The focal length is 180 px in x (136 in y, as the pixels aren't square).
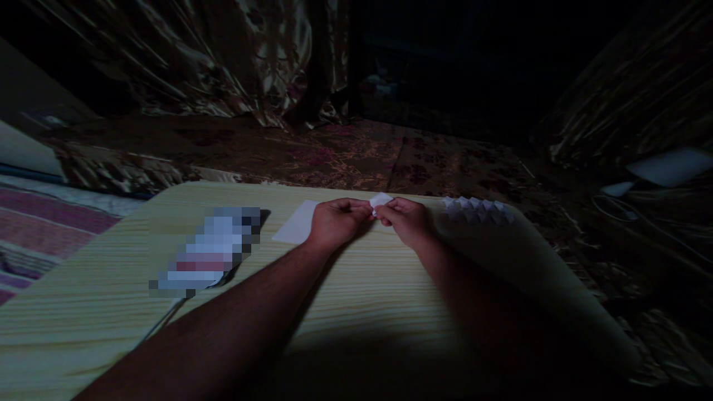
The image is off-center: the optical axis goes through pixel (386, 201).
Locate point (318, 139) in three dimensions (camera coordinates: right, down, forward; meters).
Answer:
(-0.354, -0.433, 0.924)

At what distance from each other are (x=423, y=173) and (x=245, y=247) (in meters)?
0.750

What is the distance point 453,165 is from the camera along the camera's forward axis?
37.91 inches

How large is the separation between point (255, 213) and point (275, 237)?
0.070 m

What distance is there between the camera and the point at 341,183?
69.3cm

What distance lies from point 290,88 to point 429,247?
1105 millimetres

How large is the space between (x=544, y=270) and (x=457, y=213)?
0.648ft

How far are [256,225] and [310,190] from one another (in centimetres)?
14.4

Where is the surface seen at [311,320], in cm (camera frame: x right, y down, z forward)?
(-9.3, 19.8, 22.0)

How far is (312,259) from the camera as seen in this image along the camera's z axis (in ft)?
0.763

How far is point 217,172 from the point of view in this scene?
2.138ft

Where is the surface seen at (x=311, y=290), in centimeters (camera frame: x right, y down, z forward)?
(-9.9, 15.6, 23.5)

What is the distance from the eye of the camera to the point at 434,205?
41.9cm

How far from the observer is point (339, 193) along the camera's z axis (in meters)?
0.405

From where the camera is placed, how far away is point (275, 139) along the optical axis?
85.9 cm

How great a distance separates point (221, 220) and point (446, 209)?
42.2 centimetres

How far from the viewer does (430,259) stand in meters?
0.262

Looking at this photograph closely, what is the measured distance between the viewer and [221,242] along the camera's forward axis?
0.897ft
